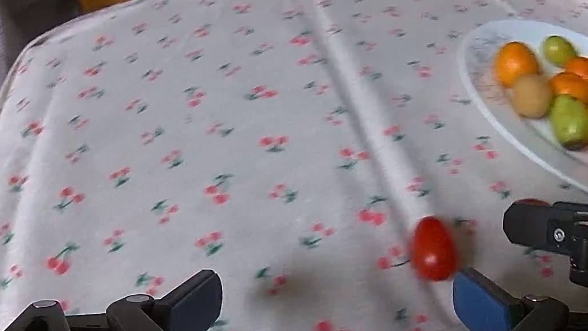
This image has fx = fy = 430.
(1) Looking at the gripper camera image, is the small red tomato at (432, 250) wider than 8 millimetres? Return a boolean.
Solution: true
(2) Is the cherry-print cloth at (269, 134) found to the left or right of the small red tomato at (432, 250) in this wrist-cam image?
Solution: left
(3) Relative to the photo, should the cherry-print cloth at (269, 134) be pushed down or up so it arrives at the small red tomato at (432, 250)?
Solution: down
